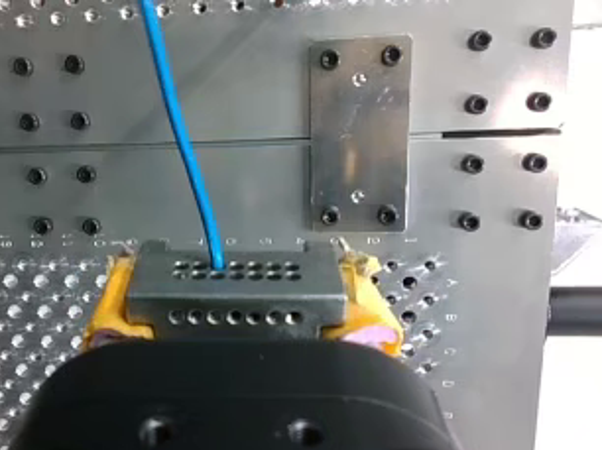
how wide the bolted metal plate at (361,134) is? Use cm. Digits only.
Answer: 5.4
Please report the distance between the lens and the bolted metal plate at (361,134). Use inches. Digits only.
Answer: 13.1
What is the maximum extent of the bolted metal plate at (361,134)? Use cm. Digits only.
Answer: 10.7
